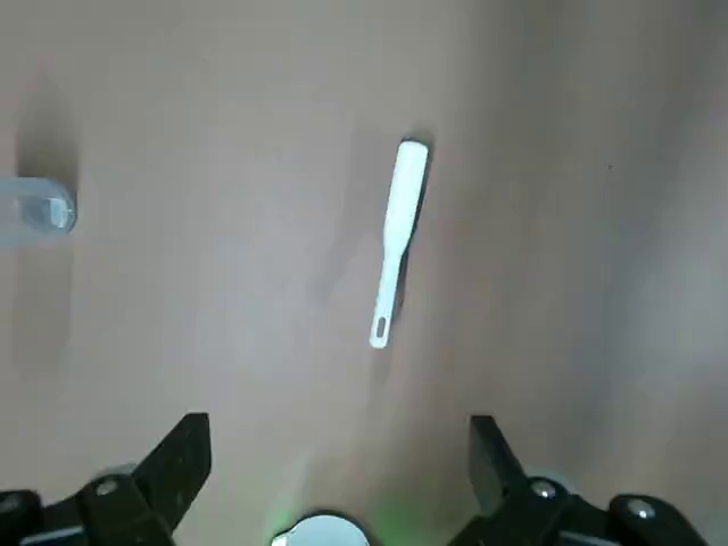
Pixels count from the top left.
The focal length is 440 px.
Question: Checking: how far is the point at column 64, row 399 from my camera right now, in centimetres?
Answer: 70.4 cm from the camera.

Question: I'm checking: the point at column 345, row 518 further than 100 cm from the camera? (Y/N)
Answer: N.

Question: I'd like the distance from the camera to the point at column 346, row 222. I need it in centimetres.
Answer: Depth: 64.1 cm.

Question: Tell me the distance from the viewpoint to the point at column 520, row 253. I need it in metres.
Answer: I'd say 0.645 m.

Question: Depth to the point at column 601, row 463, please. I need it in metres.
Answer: 0.710 m from the camera.

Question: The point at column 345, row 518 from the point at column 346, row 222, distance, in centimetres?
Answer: Roughly 49.4 cm in a straight line.

